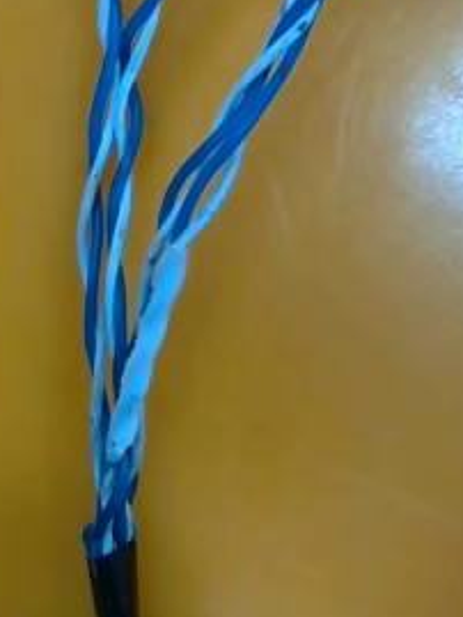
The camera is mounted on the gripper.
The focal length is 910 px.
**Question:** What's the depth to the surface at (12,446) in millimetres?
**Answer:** around 111mm

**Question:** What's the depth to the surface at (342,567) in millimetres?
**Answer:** around 122mm

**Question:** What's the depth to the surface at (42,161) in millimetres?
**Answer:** around 104mm

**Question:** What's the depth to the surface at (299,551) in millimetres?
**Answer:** around 120mm

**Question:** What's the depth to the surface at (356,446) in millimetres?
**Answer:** around 118mm

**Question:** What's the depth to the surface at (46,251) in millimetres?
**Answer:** around 106mm

